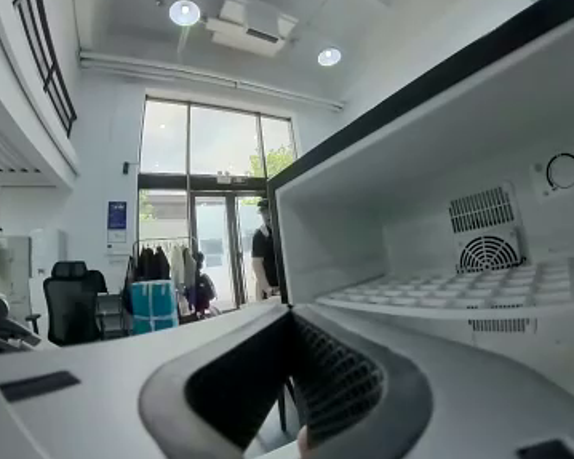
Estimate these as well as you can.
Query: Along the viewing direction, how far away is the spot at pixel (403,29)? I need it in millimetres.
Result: 3288 millimetres
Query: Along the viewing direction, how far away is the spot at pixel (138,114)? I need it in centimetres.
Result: 347.5 centimetres
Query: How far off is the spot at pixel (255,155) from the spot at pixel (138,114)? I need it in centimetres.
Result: 231.6 centimetres
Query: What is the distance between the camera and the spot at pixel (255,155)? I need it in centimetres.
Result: 464.0 centimetres
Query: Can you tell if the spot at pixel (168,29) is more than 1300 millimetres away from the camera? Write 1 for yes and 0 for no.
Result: 1
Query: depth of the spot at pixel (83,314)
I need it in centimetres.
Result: 172.5 centimetres
